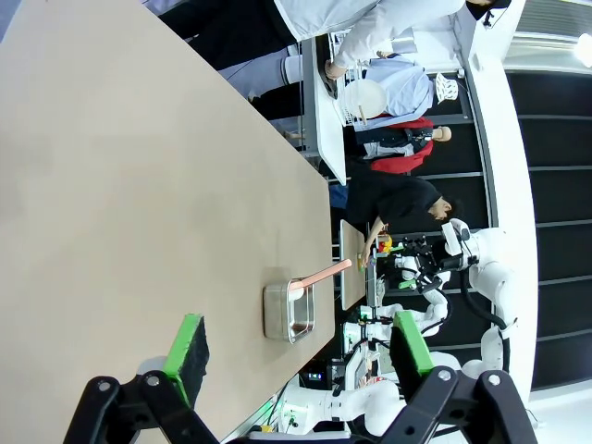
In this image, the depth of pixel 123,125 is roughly 32.0 centimeters.
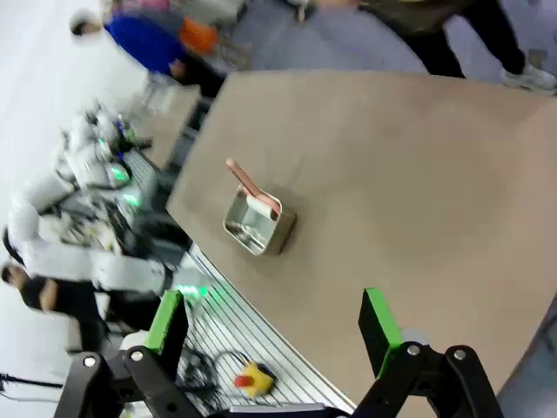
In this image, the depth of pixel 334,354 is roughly 52.2 centimeters.
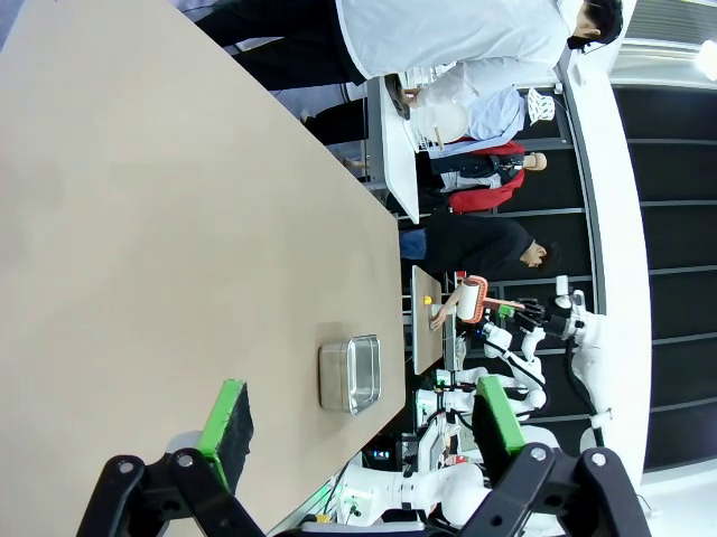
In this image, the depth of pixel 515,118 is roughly 220.5 centimeters.
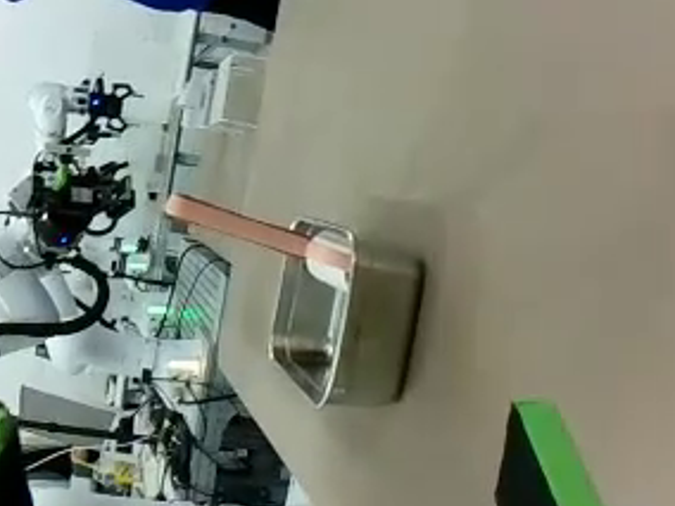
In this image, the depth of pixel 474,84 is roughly 56.6 centimeters.
